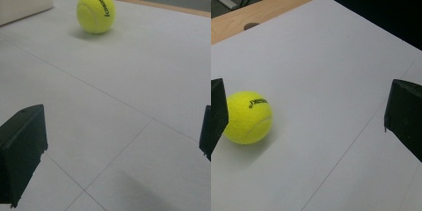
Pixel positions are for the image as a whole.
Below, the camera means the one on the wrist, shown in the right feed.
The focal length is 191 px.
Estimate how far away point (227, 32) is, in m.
0.41
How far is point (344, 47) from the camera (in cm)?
41.8
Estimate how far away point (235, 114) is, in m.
0.21
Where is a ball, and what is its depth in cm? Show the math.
Location: (248, 117)
Edges: (247, 144), (251, 92)
Apparent size = √((251 − 247)² + (144 − 92)²) = 52 px
True size ≈ 6.2 cm
Distance from the camera = focal length × true size ÷ apparent size = 191 × 6.2 ÷ 52 = 22.8 cm
